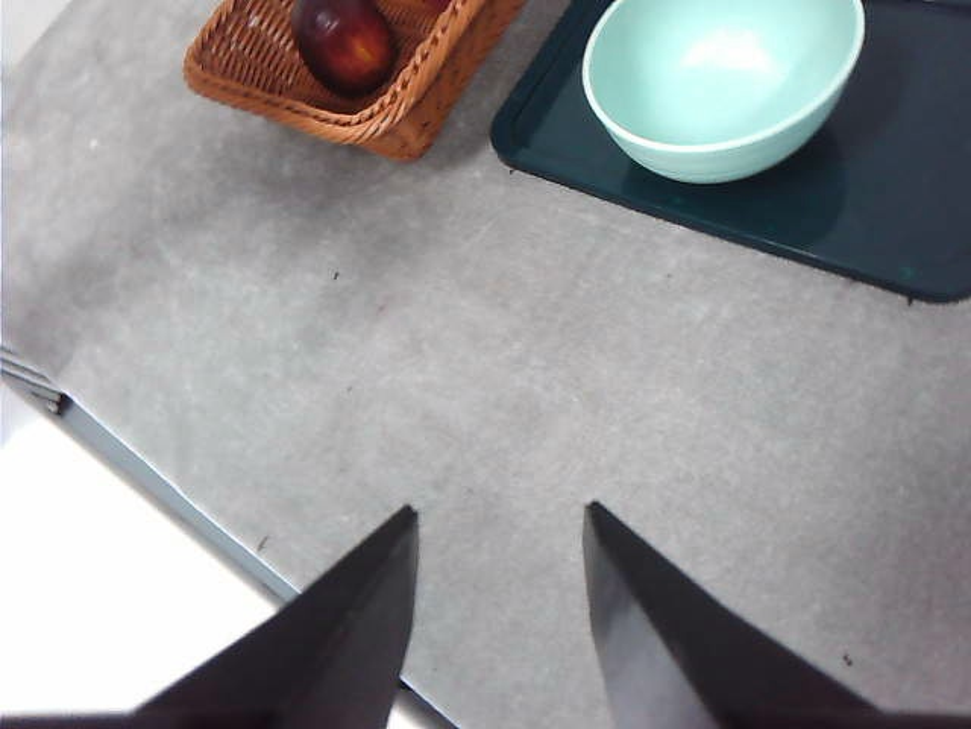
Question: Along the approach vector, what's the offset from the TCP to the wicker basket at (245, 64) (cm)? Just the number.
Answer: 40.5

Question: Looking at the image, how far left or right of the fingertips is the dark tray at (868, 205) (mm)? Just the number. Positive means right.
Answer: +168

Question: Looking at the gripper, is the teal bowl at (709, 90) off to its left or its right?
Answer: right

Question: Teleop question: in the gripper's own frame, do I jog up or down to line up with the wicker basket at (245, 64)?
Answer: up

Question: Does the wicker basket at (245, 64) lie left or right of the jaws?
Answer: left

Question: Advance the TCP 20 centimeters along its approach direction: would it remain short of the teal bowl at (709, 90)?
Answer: Yep

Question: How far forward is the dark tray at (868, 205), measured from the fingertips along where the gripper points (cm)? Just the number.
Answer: 21.2

